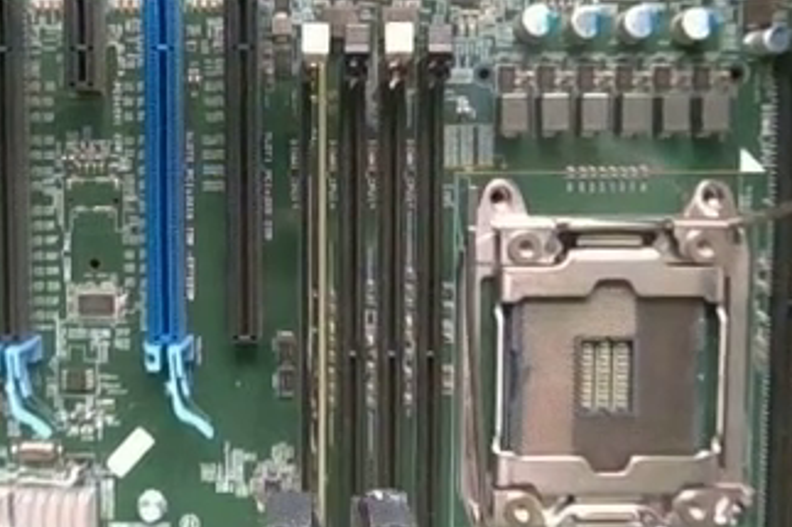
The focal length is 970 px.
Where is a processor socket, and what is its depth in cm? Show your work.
Location: (606, 363)
Edges: (464, 371), (746, 371)
Span in the image = 746 - 464 = 282 px
Physical span ≈ 7.6 cm
Distance from the camera = focal length * physical span / span in the image = 970 * 7.6 / 282 = 26.1 cm
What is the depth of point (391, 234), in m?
0.253
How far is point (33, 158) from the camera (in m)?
0.254
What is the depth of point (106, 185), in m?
0.255
